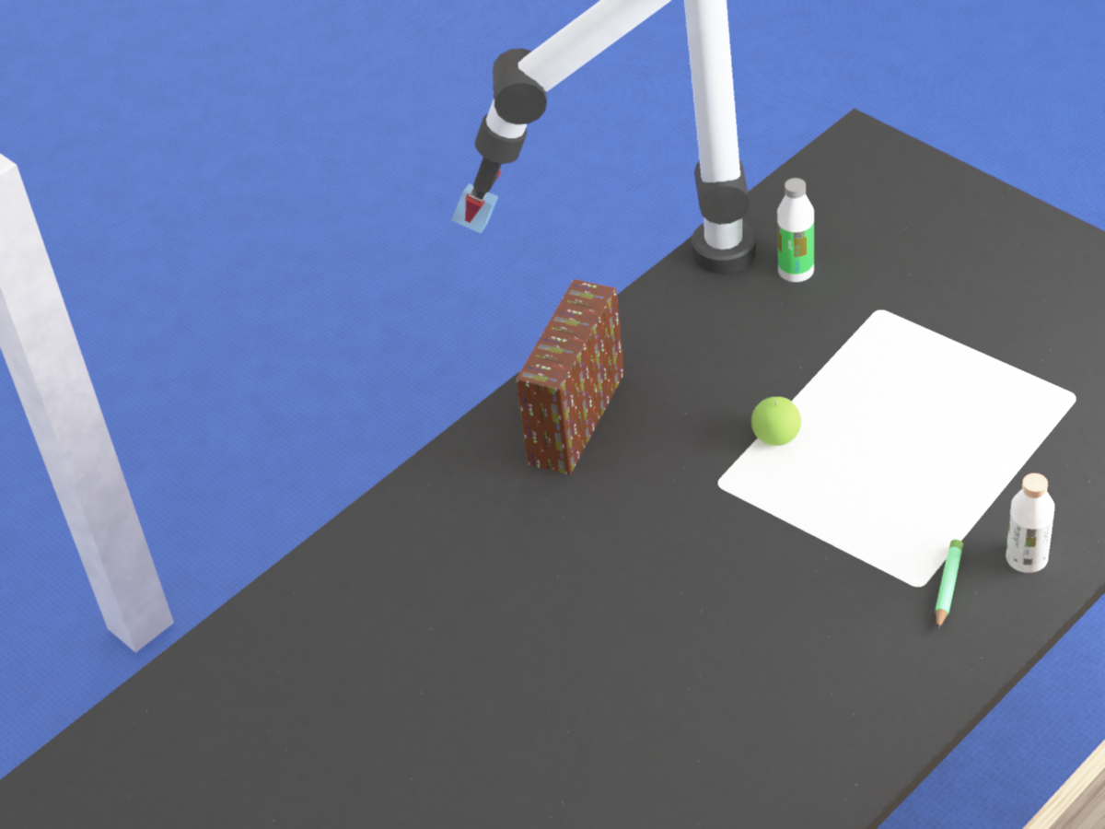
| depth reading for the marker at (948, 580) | 9 feet |
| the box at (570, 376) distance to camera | 9 feet |
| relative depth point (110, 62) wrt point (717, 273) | 7 feet |
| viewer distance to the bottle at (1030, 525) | 9 feet |
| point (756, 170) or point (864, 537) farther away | point (756, 170) |
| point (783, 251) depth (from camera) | 10 feet |
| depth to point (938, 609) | 9 feet |
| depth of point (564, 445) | 10 feet |
